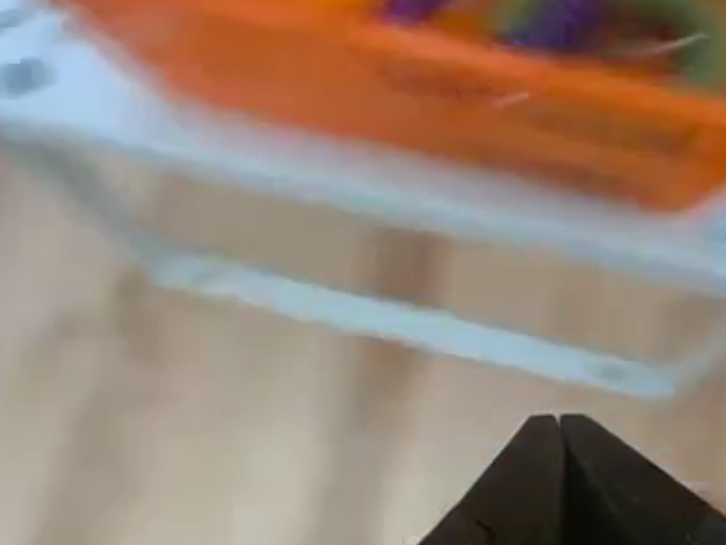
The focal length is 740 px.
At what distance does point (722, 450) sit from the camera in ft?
0.866

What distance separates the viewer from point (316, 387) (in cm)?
29.9

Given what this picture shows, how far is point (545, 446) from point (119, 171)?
11.68 inches

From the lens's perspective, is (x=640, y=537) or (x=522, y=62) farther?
(x=522, y=62)

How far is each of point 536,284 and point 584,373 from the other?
42 mm

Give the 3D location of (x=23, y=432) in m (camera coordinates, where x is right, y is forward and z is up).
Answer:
(-0.130, 0.311, -0.063)

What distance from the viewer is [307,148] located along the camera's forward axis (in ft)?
0.580

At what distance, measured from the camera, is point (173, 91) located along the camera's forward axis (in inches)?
7.02

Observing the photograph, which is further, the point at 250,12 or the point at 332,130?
the point at 332,130

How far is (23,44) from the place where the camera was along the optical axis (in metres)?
0.197

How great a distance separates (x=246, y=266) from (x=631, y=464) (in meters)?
0.254

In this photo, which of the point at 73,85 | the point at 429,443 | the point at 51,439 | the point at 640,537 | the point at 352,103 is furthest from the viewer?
the point at 51,439

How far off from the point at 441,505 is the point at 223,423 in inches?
3.61

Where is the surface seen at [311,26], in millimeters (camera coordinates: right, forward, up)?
(-8, 125, 40)

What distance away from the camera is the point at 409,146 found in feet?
0.550

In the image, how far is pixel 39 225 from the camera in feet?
1.125

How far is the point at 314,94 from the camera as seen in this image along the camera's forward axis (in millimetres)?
153

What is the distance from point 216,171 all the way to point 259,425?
140 mm

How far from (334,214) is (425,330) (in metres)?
0.066

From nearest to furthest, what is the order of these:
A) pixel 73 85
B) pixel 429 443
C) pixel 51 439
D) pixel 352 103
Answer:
1. pixel 352 103
2. pixel 73 85
3. pixel 429 443
4. pixel 51 439

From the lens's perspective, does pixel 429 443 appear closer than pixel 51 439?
Yes

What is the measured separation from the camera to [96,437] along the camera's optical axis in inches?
12.05

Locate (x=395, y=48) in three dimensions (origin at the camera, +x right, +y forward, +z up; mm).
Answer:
(6, 122, 36)
